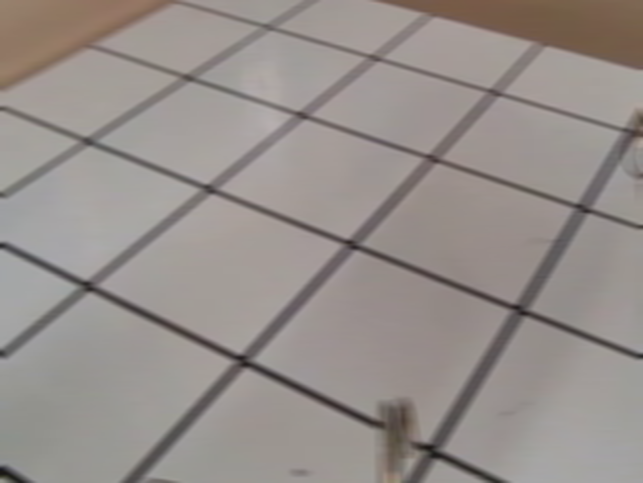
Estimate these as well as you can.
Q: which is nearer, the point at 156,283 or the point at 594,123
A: the point at 156,283
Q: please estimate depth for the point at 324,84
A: 59.1 centimetres
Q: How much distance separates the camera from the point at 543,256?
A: 44.0 centimetres
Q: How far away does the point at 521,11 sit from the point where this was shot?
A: 69.5 centimetres
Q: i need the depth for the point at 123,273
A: 43.8 centimetres
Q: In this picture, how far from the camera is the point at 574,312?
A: 40.6 centimetres
